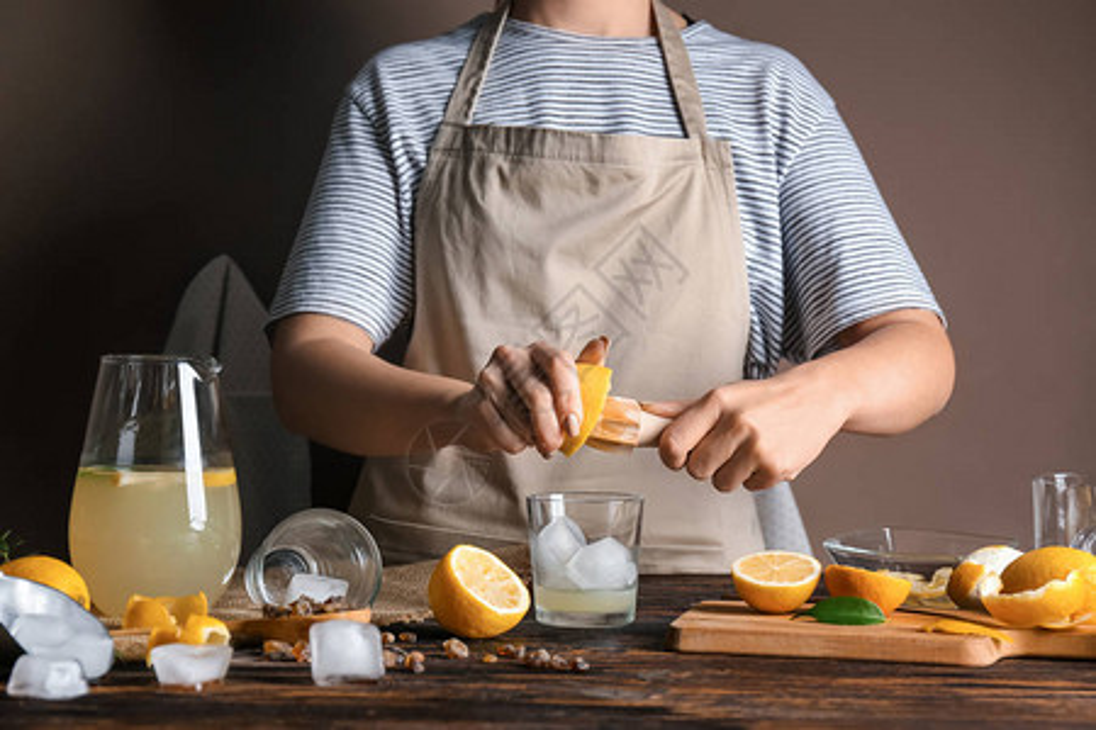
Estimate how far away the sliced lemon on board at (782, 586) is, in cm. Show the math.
Edge pixels: (731, 575), (821, 575)
Actual span ≈ 7.3 cm
Span in the image = 821 - 731 = 90 px
Focal length ≈ 1300 px
Distance = focal length × actual span / span in the image = 1300 × 7.3 / 90 = 105.4 cm
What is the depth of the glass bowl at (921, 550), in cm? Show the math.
Edge pixels: (836, 535), (1020, 549)
Actual span ≈ 17.0 cm
Span in the image = √((1020 - 836)² + (549 - 535)²) = 185 px
Distance = focal length × actual span / span in the image = 1300 × 17.0 / 185 = 119.5 cm
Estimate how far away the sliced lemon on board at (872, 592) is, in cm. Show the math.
Edge pixels: (823, 571), (907, 599)
Actual span ≈ 7.0 cm
Span in the image = √((907 - 823)² + (599 - 571)²) = 89 px
Distance = focal length × actual span / span in the image = 1300 × 7.0 / 89 = 102.2 cm
